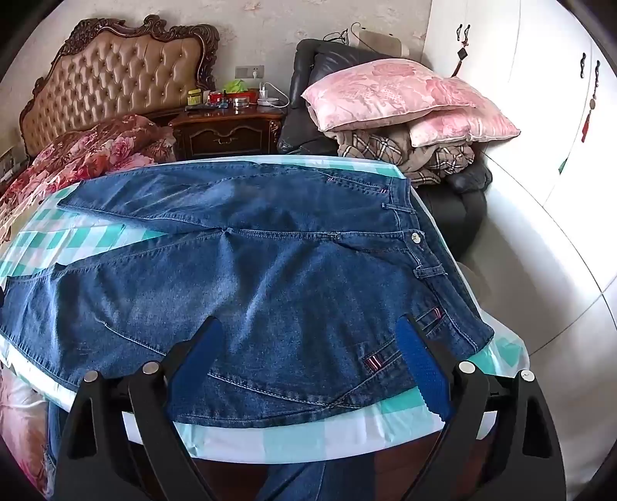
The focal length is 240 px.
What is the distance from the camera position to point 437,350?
0.079 metres

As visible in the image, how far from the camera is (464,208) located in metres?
0.814

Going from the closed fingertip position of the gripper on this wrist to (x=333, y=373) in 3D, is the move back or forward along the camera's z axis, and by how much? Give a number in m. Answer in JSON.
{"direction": "forward", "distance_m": 0.081}

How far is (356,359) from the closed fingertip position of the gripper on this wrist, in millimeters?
123

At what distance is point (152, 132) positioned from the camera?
937 mm

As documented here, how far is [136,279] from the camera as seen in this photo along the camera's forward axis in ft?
0.886

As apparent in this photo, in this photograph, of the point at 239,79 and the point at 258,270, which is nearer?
the point at 258,270

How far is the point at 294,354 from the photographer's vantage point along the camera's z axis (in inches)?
8.75

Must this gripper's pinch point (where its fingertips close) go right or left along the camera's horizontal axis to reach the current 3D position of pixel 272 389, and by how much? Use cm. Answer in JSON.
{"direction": "left", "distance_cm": 3.6}

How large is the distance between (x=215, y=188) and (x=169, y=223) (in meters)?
0.129

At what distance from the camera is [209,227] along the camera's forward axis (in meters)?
0.330

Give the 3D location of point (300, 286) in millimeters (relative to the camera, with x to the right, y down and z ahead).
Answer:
(-12, 35, 280)

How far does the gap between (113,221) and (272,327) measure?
399 millimetres

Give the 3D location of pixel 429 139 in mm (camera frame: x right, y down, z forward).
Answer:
(421, -414, 694)

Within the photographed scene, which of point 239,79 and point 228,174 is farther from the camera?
point 239,79

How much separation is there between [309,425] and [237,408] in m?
0.068

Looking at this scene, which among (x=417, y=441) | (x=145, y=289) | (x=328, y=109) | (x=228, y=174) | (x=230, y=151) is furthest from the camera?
(x=230, y=151)

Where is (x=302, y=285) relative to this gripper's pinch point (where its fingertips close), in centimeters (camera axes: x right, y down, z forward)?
(-1.1, -0.2, 15.1)

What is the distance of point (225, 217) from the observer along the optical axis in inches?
13.10

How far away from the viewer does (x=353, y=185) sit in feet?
1.492

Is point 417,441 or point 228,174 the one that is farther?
point 228,174

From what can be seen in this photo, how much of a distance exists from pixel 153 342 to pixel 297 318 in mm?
170

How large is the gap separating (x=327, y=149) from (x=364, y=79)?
0.306 meters

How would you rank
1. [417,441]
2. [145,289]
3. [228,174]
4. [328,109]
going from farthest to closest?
[328,109]
[228,174]
[145,289]
[417,441]

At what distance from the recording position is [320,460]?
0.157 metres

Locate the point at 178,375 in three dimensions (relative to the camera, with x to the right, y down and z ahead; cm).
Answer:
(-4.6, 4.1, 6.6)

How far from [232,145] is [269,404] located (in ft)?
3.783
